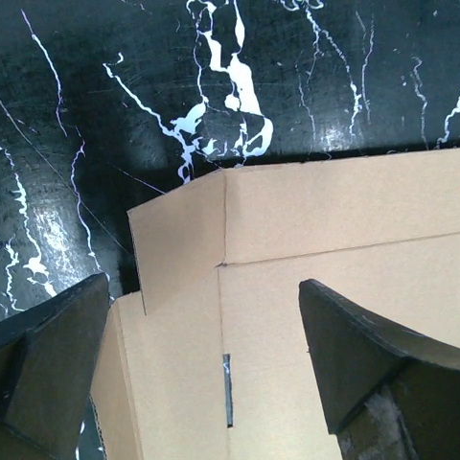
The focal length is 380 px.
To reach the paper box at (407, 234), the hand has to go right.
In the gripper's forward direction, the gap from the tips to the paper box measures 7.0 cm.
